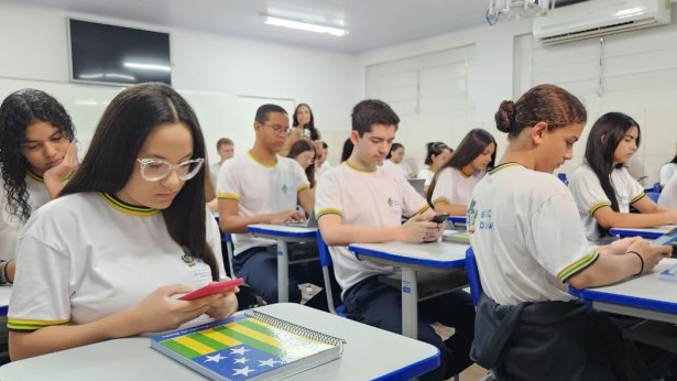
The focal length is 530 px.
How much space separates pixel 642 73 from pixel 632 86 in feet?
0.57

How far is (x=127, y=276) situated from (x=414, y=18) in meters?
6.85

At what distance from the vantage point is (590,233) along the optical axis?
2.85 m

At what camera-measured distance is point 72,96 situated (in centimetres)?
653

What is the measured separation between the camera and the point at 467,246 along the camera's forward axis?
2.25 metres

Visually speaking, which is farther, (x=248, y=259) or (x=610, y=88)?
(x=610, y=88)

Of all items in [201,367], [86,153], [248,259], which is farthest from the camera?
[248,259]

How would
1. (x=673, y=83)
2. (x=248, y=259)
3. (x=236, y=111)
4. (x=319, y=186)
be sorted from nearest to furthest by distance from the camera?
(x=319, y=186) < (x=248, y=259) < (x=673, y=83) < (x=236, y=111)

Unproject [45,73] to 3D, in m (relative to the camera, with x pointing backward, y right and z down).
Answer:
(-6.43, -3.59, -1.43)

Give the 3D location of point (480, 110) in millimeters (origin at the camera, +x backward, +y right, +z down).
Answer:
(-7737, 2070, -1162)

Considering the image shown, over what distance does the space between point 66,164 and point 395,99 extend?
767 cm

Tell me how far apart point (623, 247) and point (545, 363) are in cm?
49

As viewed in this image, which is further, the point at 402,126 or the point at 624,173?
the point at 402,126

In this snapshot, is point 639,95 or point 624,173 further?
point 639,95

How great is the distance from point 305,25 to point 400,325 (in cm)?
609

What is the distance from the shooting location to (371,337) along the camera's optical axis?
3.53ft

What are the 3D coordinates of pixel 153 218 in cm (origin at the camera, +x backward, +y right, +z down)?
(-124, -44, 7)

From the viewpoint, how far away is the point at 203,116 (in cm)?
759

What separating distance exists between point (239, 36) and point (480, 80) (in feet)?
12.2

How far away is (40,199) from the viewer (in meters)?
1.84

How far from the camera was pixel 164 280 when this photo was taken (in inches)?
46.7

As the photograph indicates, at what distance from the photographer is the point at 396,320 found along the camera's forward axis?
2067mm

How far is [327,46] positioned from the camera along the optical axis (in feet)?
29.4
